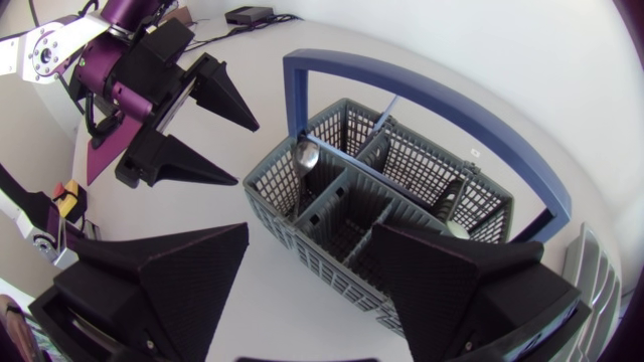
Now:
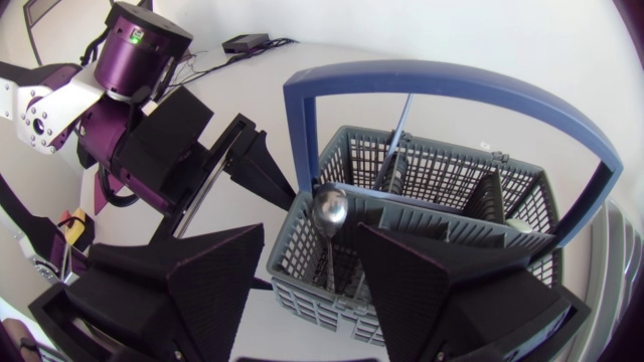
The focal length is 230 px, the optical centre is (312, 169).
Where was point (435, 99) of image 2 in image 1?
hidden
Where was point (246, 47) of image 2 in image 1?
[248, 20]
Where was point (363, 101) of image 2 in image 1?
[360, 89]
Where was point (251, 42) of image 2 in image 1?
[254, 15]
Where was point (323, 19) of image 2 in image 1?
[330, 0]
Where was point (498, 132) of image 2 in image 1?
hidden
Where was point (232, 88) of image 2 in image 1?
[231, 62]
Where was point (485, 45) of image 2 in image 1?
[491, 51]
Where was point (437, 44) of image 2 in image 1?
[442, 42]
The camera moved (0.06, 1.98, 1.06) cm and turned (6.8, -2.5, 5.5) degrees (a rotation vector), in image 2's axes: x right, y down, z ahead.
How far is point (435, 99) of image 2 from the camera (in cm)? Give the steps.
In image 1: hidden, so can't triangulate
Depth ≈ 42.4 cm
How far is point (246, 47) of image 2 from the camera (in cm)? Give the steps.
In image 1: (248, 20)
Lens distortion: too large to triangulate
Depth ≈ 83.0 cm
